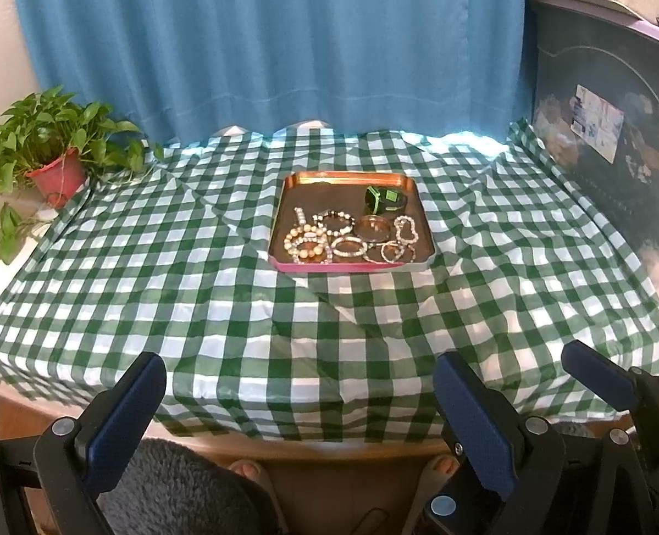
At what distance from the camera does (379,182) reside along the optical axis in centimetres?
64.4

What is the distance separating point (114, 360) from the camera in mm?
376

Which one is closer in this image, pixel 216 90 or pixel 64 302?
pixel 64 302

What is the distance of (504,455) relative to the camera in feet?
0.232

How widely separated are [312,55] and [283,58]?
0.068 meters

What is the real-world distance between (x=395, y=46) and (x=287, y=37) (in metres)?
0.245

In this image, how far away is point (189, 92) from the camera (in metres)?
0.679

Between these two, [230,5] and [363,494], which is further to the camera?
[363,494]

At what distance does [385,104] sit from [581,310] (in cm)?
58.8

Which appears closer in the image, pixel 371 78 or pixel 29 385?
pixel 29 385

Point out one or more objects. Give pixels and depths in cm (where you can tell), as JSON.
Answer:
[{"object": "copper tray", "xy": [324, 194], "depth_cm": 62.5}, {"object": "green-checked tablecloth", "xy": [187, 298], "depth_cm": 45.4}, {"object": "dark storage box", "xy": [626, 150]}, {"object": "copper bangle", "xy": [374, 228]}, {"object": "blue curtain", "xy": [264, 7], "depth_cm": 55.7}, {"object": "potted plant", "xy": [49, 144], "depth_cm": 51.7}]

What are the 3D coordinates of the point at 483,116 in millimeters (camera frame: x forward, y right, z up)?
(714, 391, 367)

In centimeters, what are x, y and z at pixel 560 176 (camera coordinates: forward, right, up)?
(61.0, 52.5, 19.6)

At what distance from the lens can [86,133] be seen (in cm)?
54.1

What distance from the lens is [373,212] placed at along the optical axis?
0.564 metres

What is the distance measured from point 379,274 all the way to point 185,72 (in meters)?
0.634

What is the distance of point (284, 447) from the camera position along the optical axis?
27.47 inches

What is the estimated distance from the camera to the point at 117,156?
2.236 feet
